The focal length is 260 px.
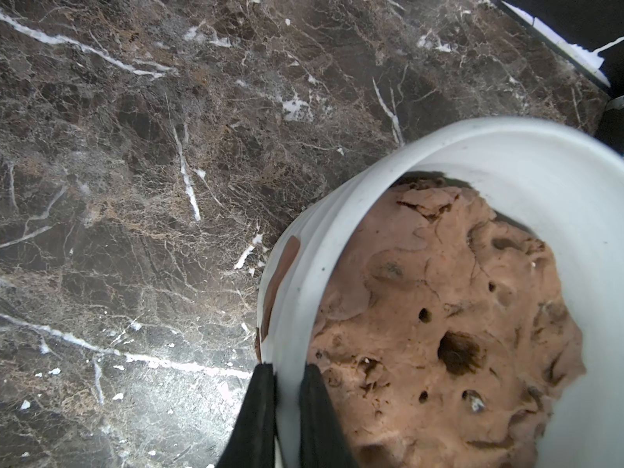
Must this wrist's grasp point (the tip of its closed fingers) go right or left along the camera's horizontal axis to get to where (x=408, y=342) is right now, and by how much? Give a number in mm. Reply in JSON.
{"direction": "right", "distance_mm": 52}

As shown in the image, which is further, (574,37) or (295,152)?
(574,37)

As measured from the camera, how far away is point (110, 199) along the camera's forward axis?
8.38 inches

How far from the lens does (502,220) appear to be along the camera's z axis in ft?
0.524

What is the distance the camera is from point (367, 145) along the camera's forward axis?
0.285m

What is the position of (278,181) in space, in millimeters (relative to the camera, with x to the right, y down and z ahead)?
(-34, -49, 257)

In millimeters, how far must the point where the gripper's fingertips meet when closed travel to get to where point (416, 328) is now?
65

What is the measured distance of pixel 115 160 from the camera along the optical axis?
0.215 m

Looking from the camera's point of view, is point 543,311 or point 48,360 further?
point 48,360

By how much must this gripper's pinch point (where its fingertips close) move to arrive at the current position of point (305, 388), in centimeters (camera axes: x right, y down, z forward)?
(0.7, -0.4, -1.5)

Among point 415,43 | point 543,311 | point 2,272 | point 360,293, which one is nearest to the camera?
point 360,293

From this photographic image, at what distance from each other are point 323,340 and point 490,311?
0.083 meters

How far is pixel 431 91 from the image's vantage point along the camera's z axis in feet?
1.019

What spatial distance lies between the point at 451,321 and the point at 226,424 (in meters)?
0.216

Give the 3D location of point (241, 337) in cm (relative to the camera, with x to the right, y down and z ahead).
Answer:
(-6.7, 9.0, 24.2)

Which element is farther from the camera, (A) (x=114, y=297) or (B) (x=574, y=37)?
(B) (x=574, y=37)

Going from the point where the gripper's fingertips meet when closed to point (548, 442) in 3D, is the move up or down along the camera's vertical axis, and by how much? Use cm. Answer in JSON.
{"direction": "down", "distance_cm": 5.4}

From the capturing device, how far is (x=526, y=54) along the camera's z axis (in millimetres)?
352

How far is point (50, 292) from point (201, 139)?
17.4 centimetres

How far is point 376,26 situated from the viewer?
292 mm

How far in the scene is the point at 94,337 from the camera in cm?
20.6

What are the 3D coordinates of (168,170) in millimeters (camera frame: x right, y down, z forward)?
(-132, -54, 227)

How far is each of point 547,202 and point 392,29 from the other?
253 millimetres

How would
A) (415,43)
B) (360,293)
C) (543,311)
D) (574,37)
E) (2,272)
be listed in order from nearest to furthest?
1. (360,293)
2. (543,311)
3. (2,272)
4. (415,43)
5. (574,37)

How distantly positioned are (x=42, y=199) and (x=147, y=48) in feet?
0.505

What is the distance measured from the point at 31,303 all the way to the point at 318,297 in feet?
0.843

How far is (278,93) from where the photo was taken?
0.849ft
